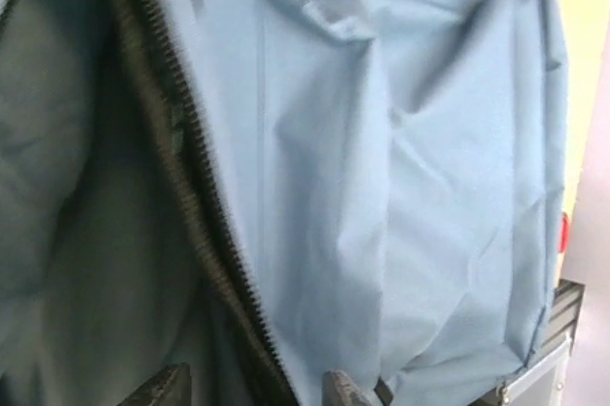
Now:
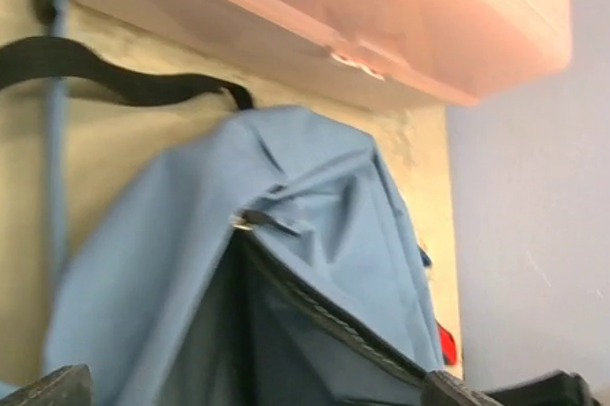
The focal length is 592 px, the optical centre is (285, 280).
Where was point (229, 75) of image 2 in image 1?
out of view
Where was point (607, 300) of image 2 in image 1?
out of view
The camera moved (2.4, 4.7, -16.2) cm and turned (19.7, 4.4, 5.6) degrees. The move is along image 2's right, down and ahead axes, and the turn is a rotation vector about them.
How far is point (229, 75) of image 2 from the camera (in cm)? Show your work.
In image 1: out of view, so can't triangulate
Estimated depth ≈ 50.9 cm
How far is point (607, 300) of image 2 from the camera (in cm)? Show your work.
In image 1: out of view, so can't triangulate
Estimated depth ≈ 75.7 cm
